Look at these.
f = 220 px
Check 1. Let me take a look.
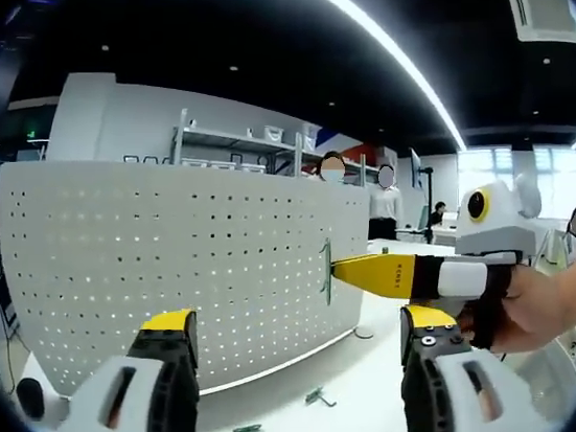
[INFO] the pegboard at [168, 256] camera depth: 0.25 m
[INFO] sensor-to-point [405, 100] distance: 2.87 m
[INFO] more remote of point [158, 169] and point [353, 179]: point [353, 179]
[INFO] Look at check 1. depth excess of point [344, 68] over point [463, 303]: 2.16 m
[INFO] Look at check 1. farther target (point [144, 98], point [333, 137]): point [333, 137]
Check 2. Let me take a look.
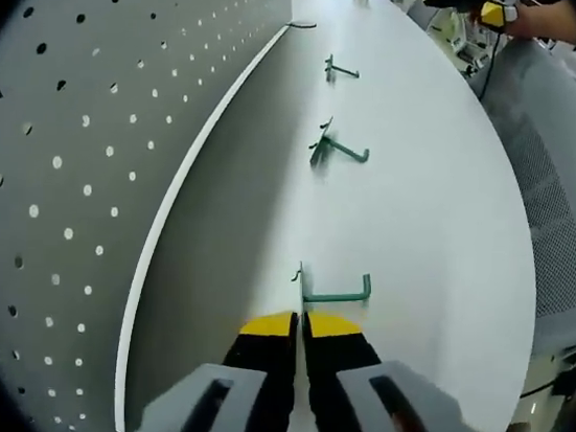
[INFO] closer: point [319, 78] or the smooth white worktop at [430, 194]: the smooth white worktop at [430, 194]
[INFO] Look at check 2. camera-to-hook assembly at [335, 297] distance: 0.12 m
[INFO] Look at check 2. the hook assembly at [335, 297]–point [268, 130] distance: 0.15 m
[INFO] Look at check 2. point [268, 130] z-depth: 0.19 m
